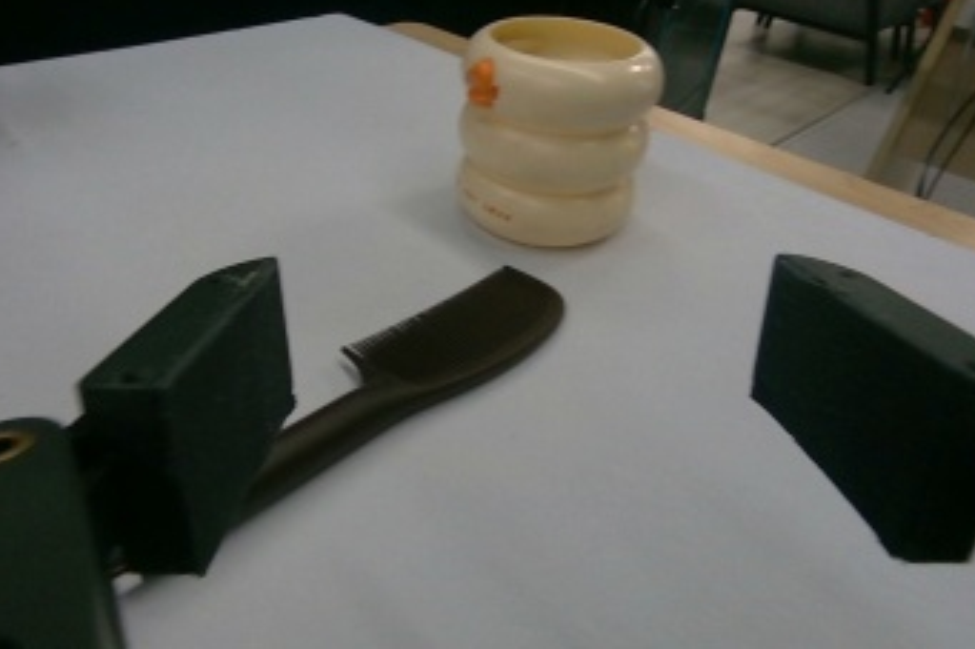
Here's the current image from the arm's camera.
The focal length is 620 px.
Which of the cup or the dark brown plastic comb survives longer if the picture is cropped upward from its bottom? Answer in JSON. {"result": "the cup"}
If the photo were a map with north at the top, would the dark brown plastic comb be south of the cup? Answer in JSON. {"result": "yes"}
